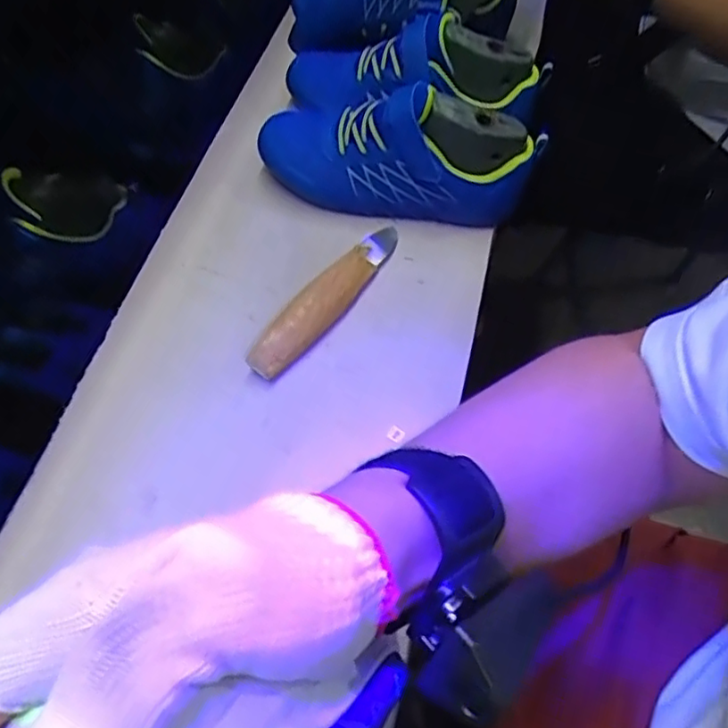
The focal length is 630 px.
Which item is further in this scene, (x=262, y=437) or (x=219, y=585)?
(x=262, y=437)

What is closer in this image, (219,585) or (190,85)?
(219,585)

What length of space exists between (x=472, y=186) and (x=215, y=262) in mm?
211

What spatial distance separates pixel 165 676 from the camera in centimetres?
14.5

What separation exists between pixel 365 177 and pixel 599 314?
777 mm

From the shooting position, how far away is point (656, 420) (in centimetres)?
31.4

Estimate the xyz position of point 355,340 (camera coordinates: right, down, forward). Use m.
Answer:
(-0.006, -0.018, 0.475)

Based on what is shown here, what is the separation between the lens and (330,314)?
47.2 centimetres

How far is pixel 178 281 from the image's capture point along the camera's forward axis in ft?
1.622

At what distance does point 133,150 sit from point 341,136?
0.265 meters

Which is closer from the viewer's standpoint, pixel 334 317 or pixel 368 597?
pixel 368 597

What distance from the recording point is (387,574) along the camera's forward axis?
20.9 cm

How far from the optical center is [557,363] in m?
0.334

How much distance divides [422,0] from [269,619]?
1.832 ft

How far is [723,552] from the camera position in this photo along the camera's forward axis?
51.1 centimetres

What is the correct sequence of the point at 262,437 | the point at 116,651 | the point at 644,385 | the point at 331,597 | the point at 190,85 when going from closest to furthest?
the point at 116,651
the point at 331,597
the point at 644,385
the point at 262,437
the point at 190,85

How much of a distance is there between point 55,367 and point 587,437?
1.397ft

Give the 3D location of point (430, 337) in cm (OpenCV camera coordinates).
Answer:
(5.1, -2.0, 48.2)

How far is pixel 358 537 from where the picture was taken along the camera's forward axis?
204 millimetres

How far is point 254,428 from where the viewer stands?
434 mm

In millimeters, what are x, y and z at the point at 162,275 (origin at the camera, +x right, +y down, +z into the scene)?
(-158, -70, 496)

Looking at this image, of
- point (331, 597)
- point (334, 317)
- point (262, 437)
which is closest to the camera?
point (331, 597)
